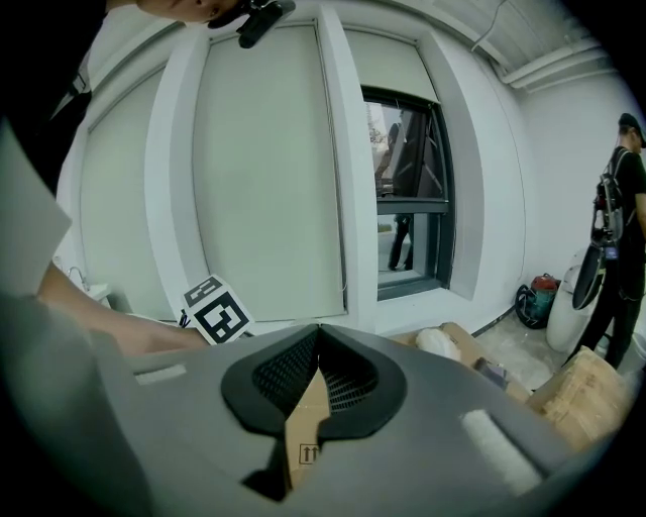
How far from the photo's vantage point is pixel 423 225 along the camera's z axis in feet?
3.768

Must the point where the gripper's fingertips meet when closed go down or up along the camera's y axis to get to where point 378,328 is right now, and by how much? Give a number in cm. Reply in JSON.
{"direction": "down", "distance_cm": 34.9}

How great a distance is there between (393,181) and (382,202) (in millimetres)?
418

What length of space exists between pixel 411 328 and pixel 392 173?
1110mm

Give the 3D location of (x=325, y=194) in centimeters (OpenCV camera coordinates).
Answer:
(1.8, -29.8, 72.9)

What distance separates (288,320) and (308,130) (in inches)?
41.31

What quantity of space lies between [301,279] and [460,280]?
3.659 ft

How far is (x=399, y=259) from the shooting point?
4.079 feet

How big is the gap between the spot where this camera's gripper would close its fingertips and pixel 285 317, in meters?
0.824

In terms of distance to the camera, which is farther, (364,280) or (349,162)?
(364,280)

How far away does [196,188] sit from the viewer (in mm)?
643

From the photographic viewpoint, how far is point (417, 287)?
103.6 centimetres

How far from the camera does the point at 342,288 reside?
0.837m

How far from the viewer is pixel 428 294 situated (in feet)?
3.172

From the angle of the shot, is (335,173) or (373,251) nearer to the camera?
(373,251)

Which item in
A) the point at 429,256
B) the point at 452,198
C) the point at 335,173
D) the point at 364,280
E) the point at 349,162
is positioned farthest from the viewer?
the point at 429,256

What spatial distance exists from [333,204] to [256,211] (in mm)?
385

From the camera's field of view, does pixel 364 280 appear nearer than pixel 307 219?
Yes

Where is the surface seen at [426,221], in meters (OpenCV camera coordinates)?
(0.887, -0.277, 1.132)

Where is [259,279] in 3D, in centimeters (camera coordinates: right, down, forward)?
(-33.1, 13.3, 77.7)

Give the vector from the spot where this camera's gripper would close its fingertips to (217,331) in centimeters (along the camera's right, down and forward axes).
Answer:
(-12.7, 4.6, 5.5)

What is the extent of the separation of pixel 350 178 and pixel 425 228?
0.979 metres

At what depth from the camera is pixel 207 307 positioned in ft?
0.522

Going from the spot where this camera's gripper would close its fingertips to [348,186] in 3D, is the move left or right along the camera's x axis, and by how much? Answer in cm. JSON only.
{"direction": "right", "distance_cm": 11.8}

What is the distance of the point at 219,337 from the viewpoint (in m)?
0.161

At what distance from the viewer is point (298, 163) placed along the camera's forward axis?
68.3 centimetres

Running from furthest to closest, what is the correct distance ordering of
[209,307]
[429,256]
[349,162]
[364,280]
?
[429,256]
[364,280]
[349,162]
[209,307]
